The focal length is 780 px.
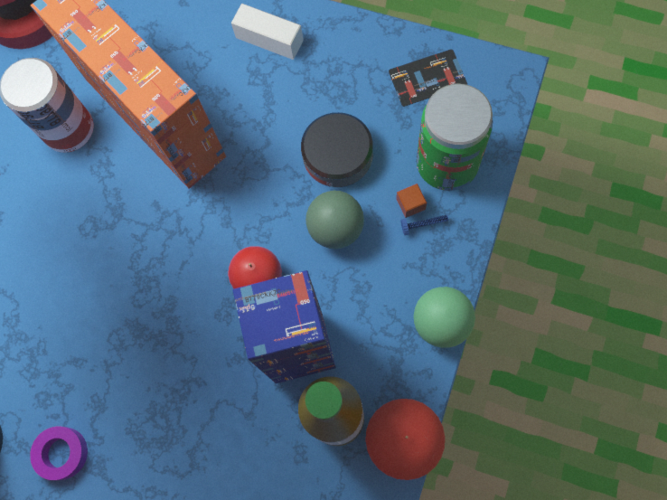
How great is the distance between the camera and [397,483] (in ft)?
2.738

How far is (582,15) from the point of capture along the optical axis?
166.6 centimetres

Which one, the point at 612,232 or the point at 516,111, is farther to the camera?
the point at 612,232

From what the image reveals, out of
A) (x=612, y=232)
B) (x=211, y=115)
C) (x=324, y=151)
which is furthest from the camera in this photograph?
(x=612, y=232)

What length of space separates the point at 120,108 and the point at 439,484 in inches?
35.85

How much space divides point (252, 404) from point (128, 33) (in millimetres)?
422

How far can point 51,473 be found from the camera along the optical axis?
0.838 metres

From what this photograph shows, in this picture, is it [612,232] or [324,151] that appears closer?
[324,151]

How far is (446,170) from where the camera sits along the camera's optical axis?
0.858m

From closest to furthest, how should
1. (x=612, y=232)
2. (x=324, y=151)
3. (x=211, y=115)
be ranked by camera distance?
(x=324, y=151)
(x=211, y=115)
(x=612, y=232)

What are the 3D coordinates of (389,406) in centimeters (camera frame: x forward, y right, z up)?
(80.0, 5.8, -16.1)

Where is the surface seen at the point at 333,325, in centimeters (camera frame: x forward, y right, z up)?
(88.5, 0.0, -8.7)

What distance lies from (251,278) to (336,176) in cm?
15.7

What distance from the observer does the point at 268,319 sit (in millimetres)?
689

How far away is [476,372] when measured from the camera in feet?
4.825

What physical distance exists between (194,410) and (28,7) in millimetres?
545

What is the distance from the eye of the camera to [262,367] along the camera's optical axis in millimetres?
741

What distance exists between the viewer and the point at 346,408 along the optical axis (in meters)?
0.688

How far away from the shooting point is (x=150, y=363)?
884 mm

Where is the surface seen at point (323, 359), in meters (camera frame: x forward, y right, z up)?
(0.787, -0.011, -0.111)

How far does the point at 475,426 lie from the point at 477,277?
2.082 feet

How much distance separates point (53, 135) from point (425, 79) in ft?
1.483

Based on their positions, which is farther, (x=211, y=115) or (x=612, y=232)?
(x=612, y=232)
